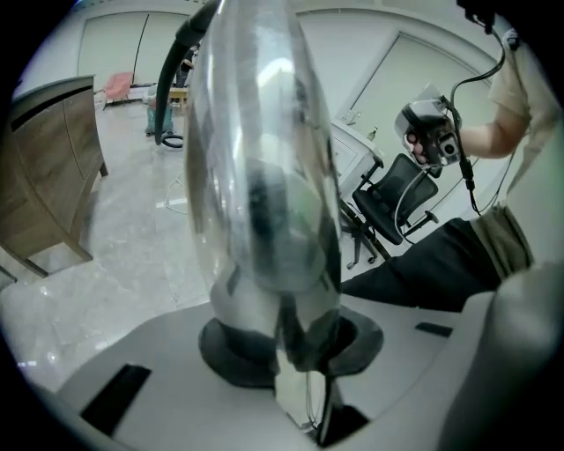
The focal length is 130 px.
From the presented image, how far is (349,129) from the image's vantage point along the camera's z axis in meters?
0.926

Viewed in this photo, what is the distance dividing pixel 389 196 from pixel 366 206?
0.530m

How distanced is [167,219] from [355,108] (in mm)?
2275

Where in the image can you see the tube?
(260, 175)

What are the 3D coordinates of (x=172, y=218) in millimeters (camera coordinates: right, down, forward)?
(-658, -39, 648)

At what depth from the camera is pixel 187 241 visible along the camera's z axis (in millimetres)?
617

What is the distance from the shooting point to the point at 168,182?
77.0cm

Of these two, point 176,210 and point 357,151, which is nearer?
point 176,210

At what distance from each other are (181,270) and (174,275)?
3.9 centimetres

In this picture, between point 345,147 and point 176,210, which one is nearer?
point 176,210

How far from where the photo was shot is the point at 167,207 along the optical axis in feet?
2.191

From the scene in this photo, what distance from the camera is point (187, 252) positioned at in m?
0.586

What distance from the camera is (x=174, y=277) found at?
48.6 cm

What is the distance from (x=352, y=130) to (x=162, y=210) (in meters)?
1.512

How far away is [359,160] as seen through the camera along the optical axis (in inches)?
38.14

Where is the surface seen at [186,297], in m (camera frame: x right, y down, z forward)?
(-0.431, 0.321, 0.466)

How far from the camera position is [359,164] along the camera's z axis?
1.011 meters
